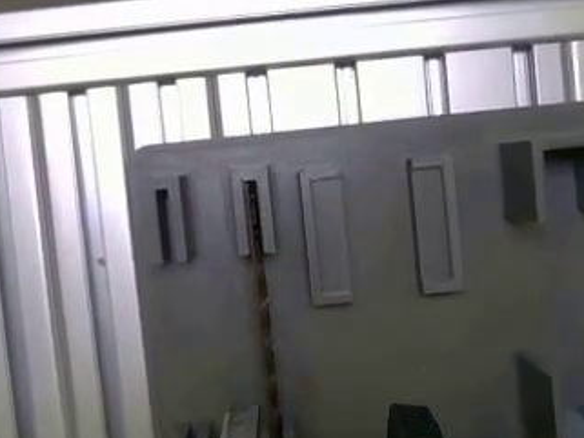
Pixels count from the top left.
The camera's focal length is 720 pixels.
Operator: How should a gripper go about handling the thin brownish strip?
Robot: Gently, gripping it by its narrow sides.
Operator: What's the camera depth reading for point column 237, row 20?
Robot: About 314 millimetres
Operator: How far is it from point column 155, row 111 over to point column 153, row 200?
Robot: About 47 millimetres
Operator: So how far is the point at pixel column 262, row 313 from the point at pixel column 412, row 368?
Robot: About 70 millimetres
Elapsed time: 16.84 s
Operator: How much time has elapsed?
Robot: 16.84 s
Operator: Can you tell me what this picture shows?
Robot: It shows a dark grey panel with several raised rectangular frames and a thin brownish strip running down from one of them, set against a bright, ribbed, pale surface.
